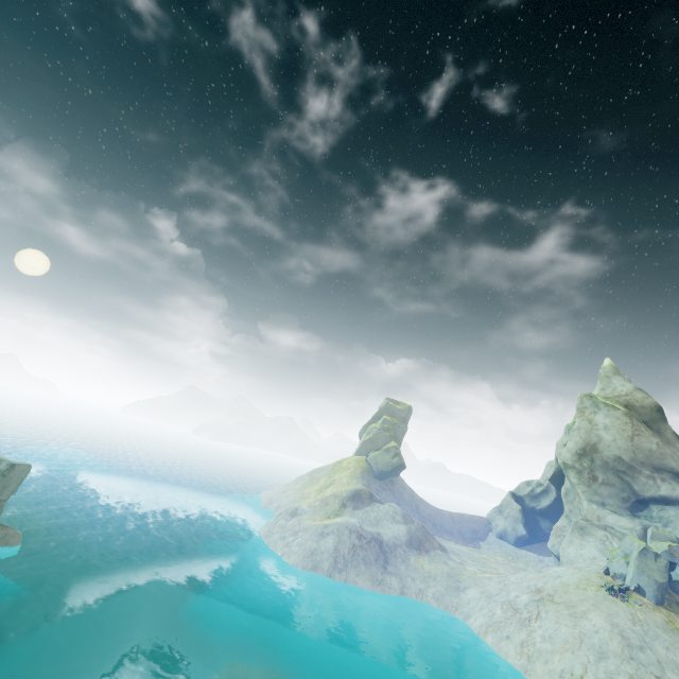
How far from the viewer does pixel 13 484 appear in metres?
29.5

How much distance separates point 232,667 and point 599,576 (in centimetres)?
3225

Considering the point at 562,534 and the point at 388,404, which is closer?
the point at 562,534

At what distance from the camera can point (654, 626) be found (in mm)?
25656

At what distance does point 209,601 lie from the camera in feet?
104

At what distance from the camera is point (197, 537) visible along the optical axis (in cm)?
5397

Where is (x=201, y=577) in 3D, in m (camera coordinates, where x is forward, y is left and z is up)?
(38.44, 15.68, -26.97)

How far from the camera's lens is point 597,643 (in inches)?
979

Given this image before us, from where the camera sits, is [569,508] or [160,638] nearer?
[160,638]

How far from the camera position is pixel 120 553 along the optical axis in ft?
158

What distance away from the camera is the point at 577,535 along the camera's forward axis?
122ft

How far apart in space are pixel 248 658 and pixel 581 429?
4507cm

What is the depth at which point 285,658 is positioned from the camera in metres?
27.4

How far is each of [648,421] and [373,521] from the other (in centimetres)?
3724

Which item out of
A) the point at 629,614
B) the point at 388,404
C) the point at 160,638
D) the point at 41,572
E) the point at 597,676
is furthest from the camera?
the point at 388,404

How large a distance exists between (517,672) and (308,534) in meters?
22.6

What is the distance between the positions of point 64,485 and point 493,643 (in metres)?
79.4

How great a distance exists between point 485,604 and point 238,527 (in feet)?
130

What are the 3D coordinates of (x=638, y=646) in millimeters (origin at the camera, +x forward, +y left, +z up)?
(24328, -21401, -22009)

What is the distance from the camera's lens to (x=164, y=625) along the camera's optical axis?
3039 centimetres

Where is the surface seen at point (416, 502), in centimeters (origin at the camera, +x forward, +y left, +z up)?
(6353, -1439, -3048)

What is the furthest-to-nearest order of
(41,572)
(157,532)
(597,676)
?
(157,532)
(41,572)
(597,676)

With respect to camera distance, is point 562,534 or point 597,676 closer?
point 597,676
